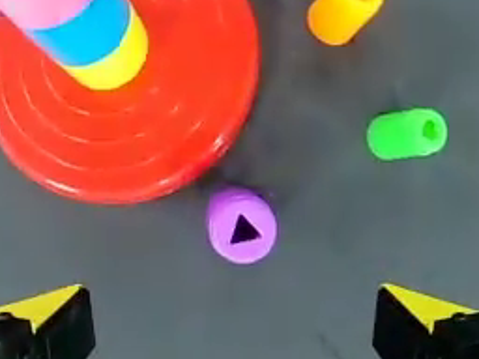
how wide would u say the green cylinder located at column 405, row 135 is
Use a full sentence.
=> A grasp on the green cylinder located at column 405, row 135 requires a jaw opening of about 0.026 m.
Could you work out the distance between the purple cylinder located at column 242, row 225 and the green cylinder located at column 405, row 135? Use a full sentence.
=> The green cylinder located at column 405, row 135 lies at a distance from the purple cylinder located at column 242, row 225 of about 0.098 m.
I'd like the distance from the camera to the purple cylinder located at column 242, row 225. Use a full sentence.
=> The purple cylinder located at column 242, row 225 is at a depth of 0.181 m.
